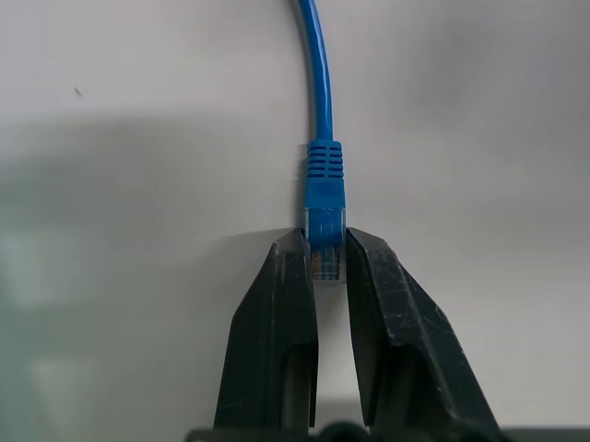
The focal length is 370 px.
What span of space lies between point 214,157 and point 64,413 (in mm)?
86

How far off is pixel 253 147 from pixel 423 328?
0.067m

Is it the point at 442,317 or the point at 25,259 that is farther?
the point at 25,259

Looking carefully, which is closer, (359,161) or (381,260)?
(381,260)

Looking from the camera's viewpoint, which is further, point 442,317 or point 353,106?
point 353,106

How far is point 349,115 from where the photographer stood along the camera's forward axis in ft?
0.345

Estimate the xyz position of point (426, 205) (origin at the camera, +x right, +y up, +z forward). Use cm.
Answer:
(3.8, 0.5, 10.6)

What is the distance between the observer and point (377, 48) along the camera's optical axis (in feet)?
0.343

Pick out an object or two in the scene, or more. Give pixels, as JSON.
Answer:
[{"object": "blue cable", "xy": [319, 82]}]

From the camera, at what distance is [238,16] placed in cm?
10.1

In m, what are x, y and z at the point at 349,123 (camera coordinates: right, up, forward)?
(0.016, 0.029, 0.105)

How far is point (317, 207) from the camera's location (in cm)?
10.0

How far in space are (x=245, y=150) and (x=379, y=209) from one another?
0.042 meters

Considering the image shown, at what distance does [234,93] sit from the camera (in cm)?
10.3

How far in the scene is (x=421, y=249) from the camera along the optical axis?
0.106 meters

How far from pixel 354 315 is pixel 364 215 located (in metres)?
0.033

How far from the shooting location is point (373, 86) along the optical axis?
0.344 feet

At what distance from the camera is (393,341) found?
0.062m
